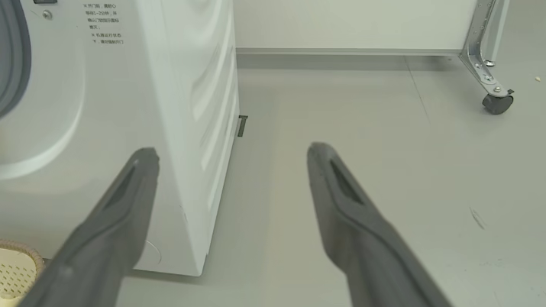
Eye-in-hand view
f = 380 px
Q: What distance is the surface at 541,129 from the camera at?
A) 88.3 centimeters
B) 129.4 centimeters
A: A
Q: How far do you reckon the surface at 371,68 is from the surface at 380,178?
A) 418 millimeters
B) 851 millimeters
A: A
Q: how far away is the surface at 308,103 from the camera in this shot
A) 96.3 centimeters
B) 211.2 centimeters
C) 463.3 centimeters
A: A
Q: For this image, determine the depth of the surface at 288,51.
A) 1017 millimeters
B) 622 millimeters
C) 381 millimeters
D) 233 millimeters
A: A
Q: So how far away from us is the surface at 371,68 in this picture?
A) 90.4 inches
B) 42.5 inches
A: B
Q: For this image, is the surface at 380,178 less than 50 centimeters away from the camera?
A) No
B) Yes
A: A
